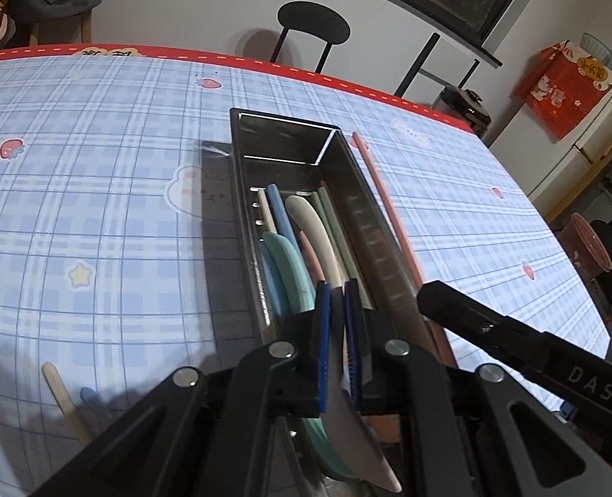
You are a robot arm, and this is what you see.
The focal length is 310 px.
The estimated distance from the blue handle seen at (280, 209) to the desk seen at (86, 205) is 13.5 cm.
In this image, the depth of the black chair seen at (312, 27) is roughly 78.0 cm.
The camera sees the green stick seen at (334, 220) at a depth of 22.6 cm.
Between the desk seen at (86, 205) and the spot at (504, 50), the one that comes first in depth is the desk seen at (86, 205).
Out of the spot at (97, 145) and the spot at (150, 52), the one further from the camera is the spot at (150, 52).
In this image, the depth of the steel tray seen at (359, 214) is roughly 21.4 cm.
